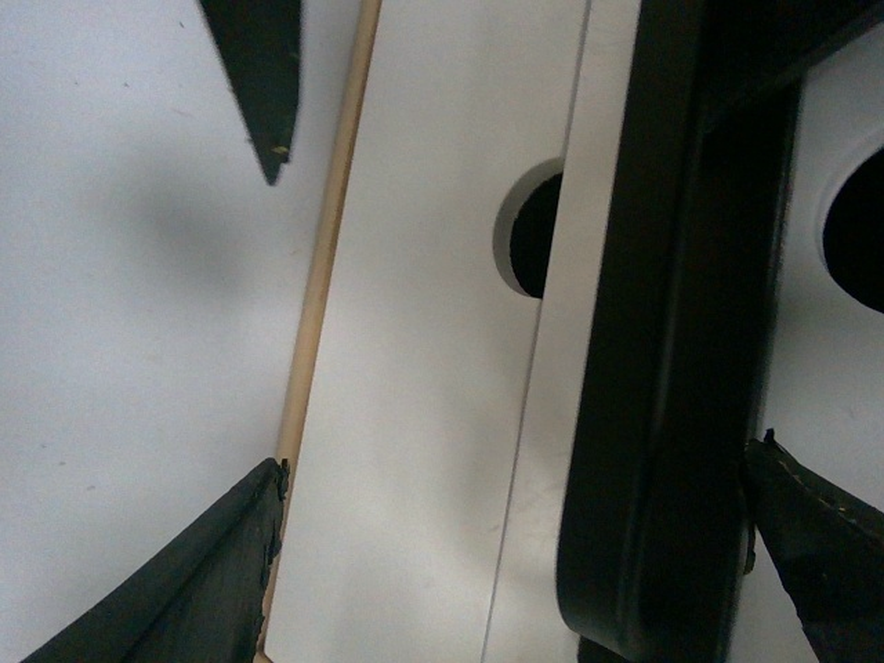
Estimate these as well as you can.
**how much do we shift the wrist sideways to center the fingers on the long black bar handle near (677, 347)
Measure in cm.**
Right by 3.3 cm.

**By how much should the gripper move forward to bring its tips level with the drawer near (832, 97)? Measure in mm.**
42 mm.

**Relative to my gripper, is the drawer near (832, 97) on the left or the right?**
Right.

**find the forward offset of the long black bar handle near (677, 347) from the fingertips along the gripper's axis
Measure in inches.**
0.3 in.

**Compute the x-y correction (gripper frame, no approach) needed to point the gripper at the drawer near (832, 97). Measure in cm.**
Right by 6.9 cm, up by 5.7 cm.

